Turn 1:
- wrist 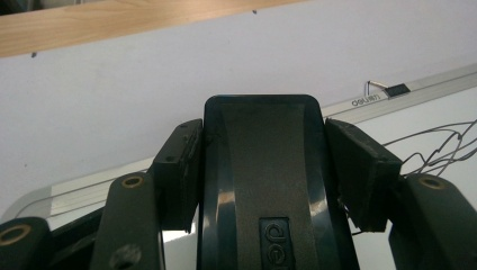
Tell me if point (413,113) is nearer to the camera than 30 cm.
yes
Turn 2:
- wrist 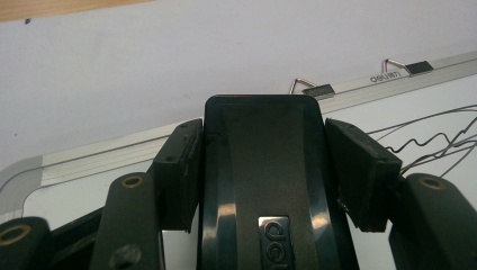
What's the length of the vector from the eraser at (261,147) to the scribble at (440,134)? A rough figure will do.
13 cm
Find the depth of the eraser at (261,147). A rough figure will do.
9 cm
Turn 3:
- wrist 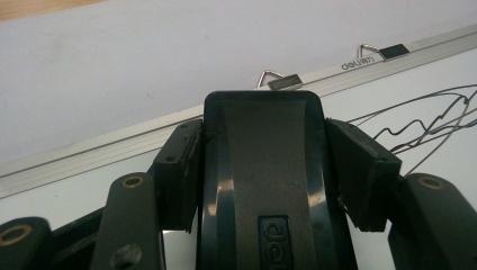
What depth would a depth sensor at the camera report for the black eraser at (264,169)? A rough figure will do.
8 cm
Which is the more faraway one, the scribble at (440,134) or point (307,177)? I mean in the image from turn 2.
the scribble at (440,134)
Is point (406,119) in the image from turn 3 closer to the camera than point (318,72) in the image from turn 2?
yes
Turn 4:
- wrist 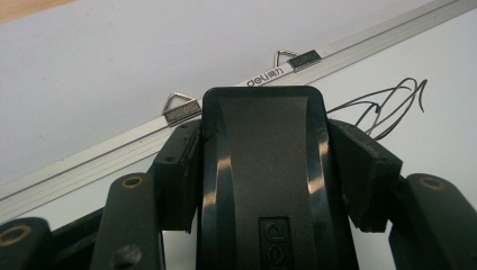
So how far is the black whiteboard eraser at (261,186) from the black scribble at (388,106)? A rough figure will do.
10 cm
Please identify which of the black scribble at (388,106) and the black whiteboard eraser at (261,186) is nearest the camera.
the black whiteboard eraser
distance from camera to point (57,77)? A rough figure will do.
15 cm
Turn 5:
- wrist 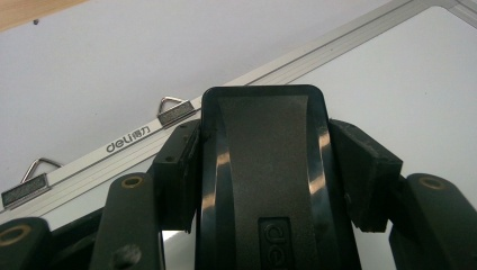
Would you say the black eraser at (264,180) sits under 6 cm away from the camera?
no
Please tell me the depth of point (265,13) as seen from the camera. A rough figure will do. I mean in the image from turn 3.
19 cm
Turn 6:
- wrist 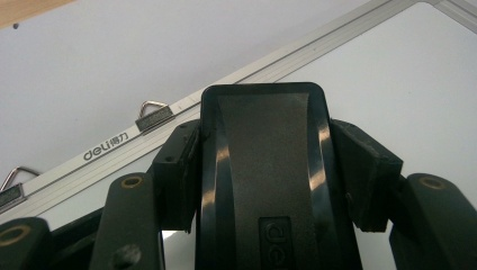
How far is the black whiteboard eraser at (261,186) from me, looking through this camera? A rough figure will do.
8 cm
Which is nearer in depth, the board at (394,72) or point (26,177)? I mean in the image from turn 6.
point (26,177)
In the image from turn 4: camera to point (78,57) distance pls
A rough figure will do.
16 cm
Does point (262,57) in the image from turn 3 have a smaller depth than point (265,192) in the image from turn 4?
no
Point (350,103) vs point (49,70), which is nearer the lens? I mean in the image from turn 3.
point (350,103)
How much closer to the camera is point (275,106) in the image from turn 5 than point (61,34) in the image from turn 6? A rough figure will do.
8 cm
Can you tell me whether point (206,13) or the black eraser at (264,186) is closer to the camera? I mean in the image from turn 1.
the black eraser at (264,186)
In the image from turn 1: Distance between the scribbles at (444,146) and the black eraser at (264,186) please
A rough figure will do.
15 cm
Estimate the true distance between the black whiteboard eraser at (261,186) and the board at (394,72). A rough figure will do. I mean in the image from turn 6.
12 cm
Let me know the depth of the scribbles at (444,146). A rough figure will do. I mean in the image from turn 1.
16 cm
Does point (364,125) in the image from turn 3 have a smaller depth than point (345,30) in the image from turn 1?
yes
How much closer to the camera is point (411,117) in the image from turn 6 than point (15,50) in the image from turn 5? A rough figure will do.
3 cm
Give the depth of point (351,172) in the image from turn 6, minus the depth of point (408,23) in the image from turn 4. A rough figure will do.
-8 cm
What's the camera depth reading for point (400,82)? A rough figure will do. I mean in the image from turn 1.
20 cm
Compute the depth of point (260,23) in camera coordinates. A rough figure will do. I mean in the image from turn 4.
17 cm
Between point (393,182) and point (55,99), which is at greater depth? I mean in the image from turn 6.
point (55,99)
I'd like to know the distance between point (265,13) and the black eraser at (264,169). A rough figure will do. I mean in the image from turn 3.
15 cm
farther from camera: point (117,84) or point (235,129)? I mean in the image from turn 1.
point (117,84)
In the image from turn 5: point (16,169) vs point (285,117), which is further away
point (16,169)
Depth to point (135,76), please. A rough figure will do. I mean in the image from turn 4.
15 cm
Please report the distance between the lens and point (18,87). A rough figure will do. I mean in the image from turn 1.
19 cm
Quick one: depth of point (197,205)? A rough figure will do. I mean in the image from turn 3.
8 cm
